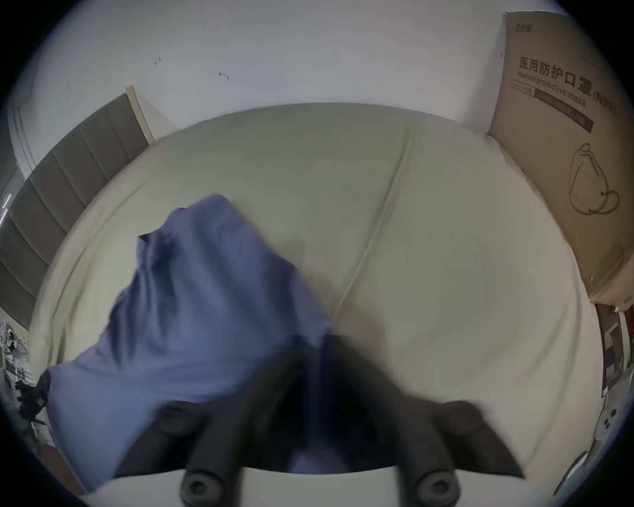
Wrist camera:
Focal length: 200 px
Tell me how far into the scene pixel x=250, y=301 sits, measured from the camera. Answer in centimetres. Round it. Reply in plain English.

Depth: 13 centimetres.

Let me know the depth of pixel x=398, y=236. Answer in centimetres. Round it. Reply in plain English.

Its depth is about 15 centimetres.

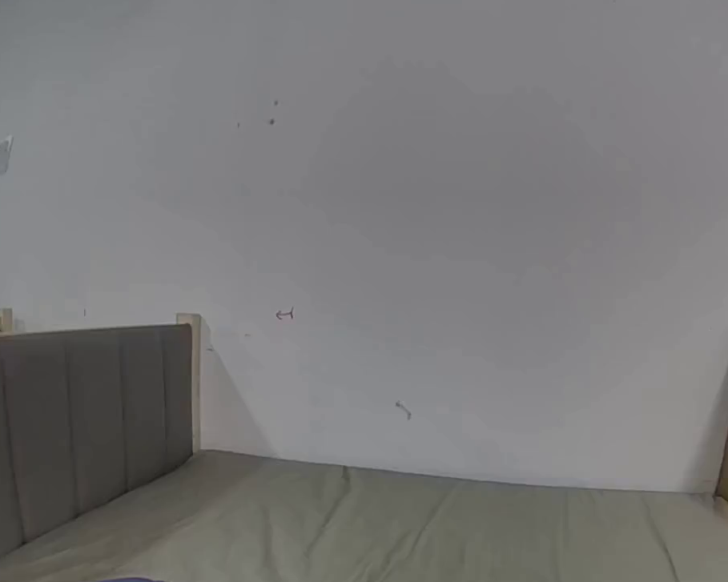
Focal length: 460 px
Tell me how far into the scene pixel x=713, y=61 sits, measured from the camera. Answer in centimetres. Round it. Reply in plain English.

Depth: 102 centimetres.

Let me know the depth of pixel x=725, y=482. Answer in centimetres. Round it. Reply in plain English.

Its depth is about 91 centimetres.

